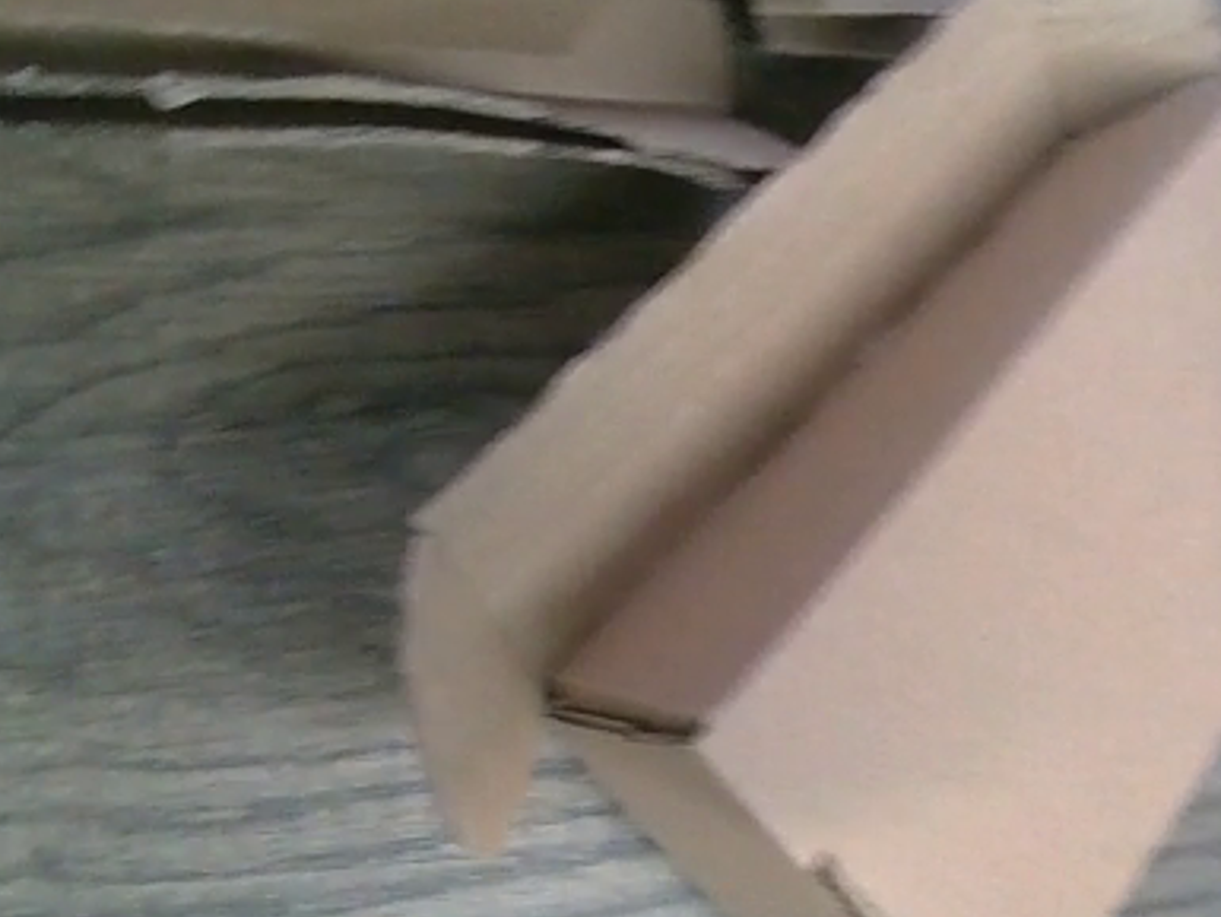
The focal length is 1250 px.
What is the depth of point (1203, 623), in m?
0.24
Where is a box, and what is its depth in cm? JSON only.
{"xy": [1016, 414], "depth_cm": 21.1}
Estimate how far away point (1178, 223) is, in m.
0.23
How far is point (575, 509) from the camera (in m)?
0.21
